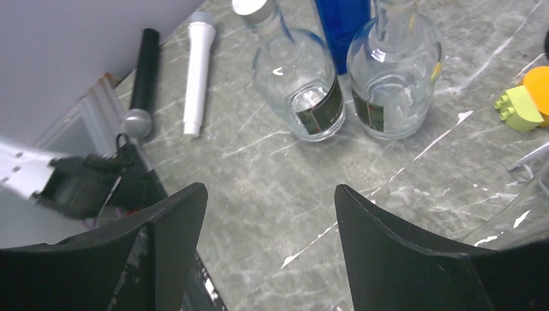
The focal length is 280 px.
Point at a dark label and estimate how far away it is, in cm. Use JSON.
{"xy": [319, 116], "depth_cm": 34.0}
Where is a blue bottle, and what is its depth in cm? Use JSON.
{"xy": [344, 14], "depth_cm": 32.3}
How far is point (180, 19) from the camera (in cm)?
61.3
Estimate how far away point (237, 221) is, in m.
0.429
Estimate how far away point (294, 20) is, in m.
0.492
